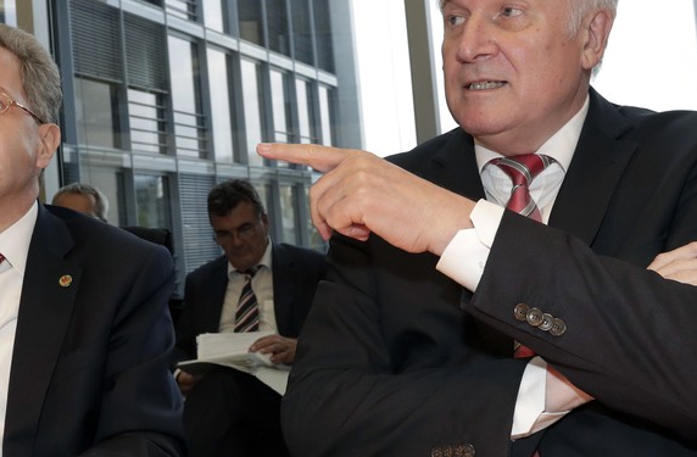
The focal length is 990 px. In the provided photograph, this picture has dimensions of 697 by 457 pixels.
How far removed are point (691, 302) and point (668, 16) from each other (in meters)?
3.11

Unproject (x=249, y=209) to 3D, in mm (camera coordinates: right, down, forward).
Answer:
(-473, -93, 4708)

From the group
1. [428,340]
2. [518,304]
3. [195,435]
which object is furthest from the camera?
[195,435]

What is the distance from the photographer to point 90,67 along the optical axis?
5281mm

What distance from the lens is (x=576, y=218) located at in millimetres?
1746

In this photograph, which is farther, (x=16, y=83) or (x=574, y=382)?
(x=16, y=83)

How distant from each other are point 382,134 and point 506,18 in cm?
285

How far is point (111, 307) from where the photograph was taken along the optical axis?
2.04 metres

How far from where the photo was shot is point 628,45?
169 inches

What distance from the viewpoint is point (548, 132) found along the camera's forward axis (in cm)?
193

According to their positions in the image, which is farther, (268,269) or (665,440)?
(268,269)

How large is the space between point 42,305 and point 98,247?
0.19 m

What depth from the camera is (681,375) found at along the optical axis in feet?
4.75

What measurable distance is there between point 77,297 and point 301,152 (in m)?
0.73

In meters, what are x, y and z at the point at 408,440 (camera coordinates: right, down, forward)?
(0.09, 0.34, 1.59)

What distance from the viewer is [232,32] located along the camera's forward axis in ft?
16.8

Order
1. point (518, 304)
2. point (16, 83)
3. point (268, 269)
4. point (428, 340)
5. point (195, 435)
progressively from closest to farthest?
1. point (518, 304)
2. point (428, 340)
3. point (16, 83)
4. point (195, 435)
5. point (268, 269)

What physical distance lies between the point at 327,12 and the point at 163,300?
2958 millimetres

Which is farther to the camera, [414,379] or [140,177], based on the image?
[140,177]

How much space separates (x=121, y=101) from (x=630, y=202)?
3.95 meters

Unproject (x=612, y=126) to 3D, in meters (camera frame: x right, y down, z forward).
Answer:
(0.49, -0.19, 1.90)

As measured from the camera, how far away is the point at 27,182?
7.42 ft

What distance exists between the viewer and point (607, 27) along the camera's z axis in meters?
2.01
